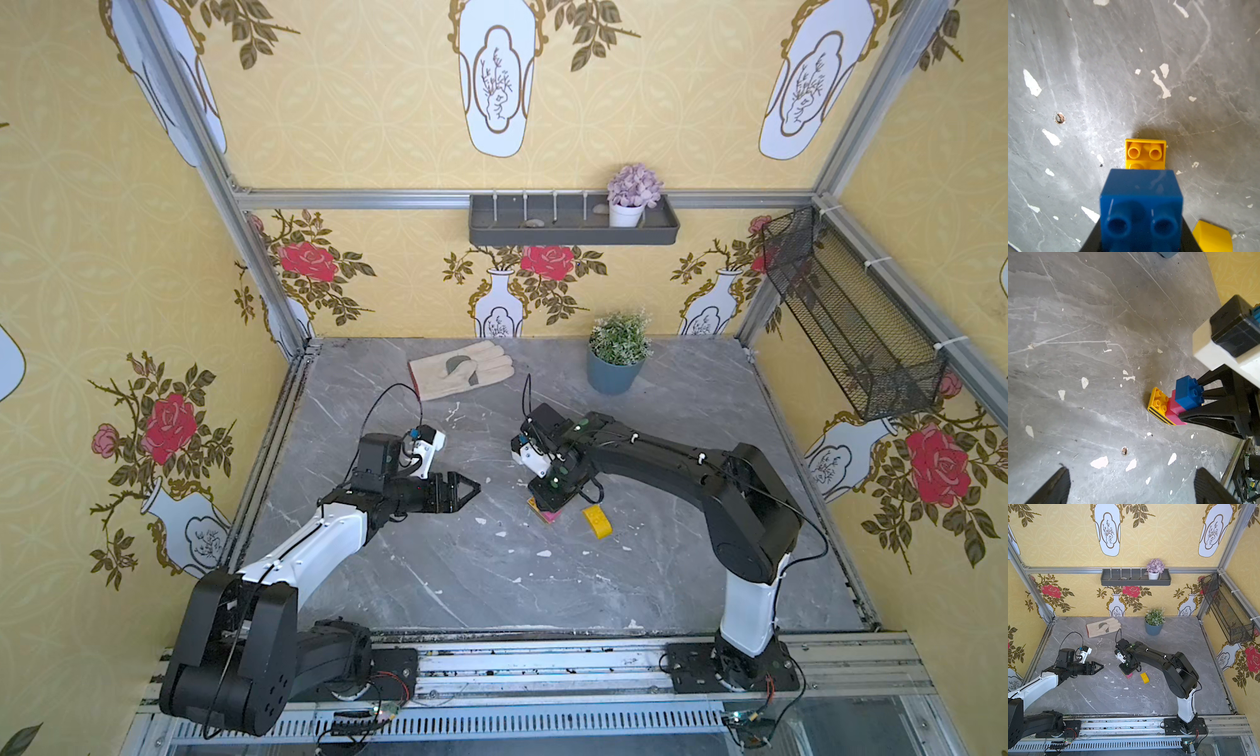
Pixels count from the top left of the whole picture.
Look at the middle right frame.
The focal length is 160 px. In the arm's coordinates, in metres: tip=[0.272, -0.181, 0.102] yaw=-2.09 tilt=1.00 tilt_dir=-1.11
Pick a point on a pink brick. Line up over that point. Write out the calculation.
Pink brick: pixel (1173, 406)
Where the gripper would land: (1072, 462)
Error right in the image ≈ 0.120 m
Error up in the image ≈ 0.063 m
Image right, in the arm's axes = (cos(yaw), sin(yaw)) = (cos(-2.09), sin(-2.09)) = (-0.496, -0.868)
Image up, in the arm's axes = (-sin(yaw), cos(yaw)) = (0.868, -0.496)
Move = error right × image right + error up × image up = 0.120 × (-0.496, -0.868) + 0.063 × (0.868, -0.496) = (-0.005, -0.135) m
Target = tip + move = (0.272, -0.181) + (-0.005, -0.135) = (0.267, -0.316) m
Distance to move = √((-0.005)² + (-0.135)²) = 0.135 m
Already lined up (within 0.02 m)? 0.135 ≥ 0.02, so no
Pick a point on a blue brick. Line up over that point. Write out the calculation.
Blue brick: pixel (1187, 392)
Where the gripper would land: (1072, 462)
Error right in the image ≈ 0.105 m
Error up in the image ≈ 0.073 m
Image right, in the arm's axes = (cos(yaw), sin(yaw)) = (cos(-2.09), sin(-2.09)) = (-0.496, -0.868)
Image up, in the arm's axes = (-sin(yaw), cos(yaw)) = (0.868, -0.496)
Move = error right × image right + error up × image up = 0.105 × (-0.496, -0.868) + 0.073 × (0.868, -0.496) = (0.011, -0.127) m
Target = tip + move = (0.272, -0.181) + (0.011, -0.127) = (0.283, -0.308) m
Distance to move = √(0.011² + (-0.127)²) = 0.127 m
Already lined up (within 0.02 m)? 0.127 ≥ 0.02, so no
